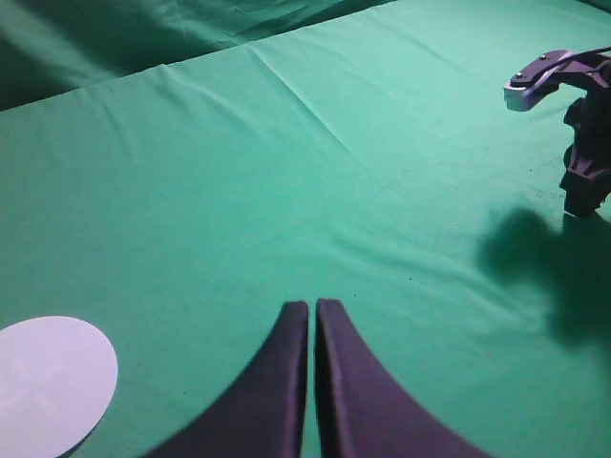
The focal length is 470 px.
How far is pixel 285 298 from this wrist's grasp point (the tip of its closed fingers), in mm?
291

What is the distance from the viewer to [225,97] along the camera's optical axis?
2.025 feet

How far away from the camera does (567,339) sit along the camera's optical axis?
376 mm

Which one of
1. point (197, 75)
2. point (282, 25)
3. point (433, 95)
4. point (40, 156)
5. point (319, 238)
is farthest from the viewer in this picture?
point (282, 25)

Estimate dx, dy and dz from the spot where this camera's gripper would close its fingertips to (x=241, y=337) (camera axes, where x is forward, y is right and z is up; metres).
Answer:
(0.263, -0.055, -0.070)

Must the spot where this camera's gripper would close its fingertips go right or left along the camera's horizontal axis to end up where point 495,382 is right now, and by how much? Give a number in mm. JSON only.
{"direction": "right", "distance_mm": 140}

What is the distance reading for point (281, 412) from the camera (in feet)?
0.23

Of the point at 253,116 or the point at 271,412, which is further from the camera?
the point at 253,116

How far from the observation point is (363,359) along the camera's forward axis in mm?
88

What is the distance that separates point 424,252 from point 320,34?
433mm

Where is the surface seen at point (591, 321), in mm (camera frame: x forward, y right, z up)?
(386, 233, -88)

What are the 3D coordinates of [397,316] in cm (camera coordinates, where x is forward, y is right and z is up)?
(39.4, 7.7, -8.6)

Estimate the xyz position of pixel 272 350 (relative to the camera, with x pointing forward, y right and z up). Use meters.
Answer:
(0.090, -0.006, -0.026)

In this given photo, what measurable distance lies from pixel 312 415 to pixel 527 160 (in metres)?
0.49

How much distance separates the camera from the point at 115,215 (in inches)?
18.88

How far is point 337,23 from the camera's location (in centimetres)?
75.2

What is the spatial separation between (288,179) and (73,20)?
1.202 feet

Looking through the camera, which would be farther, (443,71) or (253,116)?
(443,71)

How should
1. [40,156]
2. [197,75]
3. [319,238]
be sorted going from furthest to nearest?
[197,75] → [40,156] → [319,238]

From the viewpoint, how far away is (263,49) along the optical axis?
0.70 meters

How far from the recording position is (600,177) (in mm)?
397

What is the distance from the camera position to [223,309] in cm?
40.1

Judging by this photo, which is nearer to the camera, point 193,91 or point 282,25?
point 193,91

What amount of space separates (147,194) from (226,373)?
225 millimetres

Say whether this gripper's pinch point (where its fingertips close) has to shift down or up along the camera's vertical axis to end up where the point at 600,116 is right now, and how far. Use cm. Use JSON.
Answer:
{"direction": "up", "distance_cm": 10.9}

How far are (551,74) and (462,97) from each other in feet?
0.71

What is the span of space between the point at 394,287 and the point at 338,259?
5.8 centimetres
